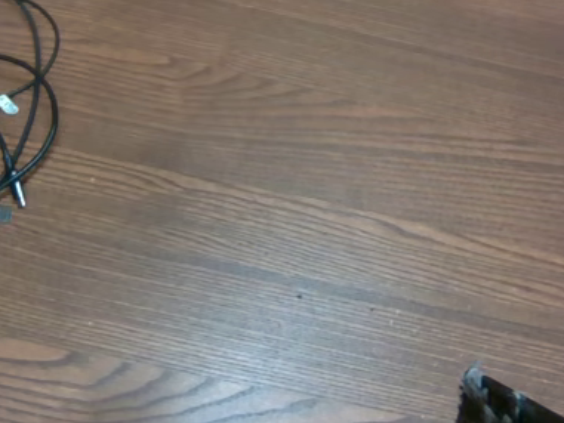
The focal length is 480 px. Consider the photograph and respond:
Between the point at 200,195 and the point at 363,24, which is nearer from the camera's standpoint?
the point at 200,195

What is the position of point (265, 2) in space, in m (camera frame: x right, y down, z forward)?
(-0.019, -0.222, 0.517)

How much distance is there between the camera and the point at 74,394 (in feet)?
1.043

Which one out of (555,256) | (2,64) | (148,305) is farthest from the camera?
(555,256)

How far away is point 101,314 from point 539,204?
1.342ft

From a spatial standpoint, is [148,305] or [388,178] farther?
[388,178]

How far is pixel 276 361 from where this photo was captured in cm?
36.0

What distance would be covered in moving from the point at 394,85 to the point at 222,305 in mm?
291

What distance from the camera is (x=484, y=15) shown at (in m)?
0.582

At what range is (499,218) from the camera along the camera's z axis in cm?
46.4

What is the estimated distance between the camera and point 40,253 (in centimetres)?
35.3

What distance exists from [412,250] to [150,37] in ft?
1.042

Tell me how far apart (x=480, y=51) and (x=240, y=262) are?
37.1 cm

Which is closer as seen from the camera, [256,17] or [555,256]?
[555,256]

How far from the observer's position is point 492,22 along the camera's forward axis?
0.580 metres

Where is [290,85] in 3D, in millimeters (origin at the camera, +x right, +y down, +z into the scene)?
(7, -123, 477)

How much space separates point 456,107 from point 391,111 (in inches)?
2.88

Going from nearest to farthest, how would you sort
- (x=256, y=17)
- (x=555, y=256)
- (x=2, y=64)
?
(x=2, y=64), (x=555, y=256), (x=256, y=17)

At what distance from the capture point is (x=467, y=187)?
47.0 centimetres

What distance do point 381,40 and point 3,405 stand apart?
1.592ft

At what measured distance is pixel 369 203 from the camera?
0.439 metres

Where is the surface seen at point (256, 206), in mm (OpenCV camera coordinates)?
(-22, -4, 412)

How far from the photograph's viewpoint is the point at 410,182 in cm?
45.9
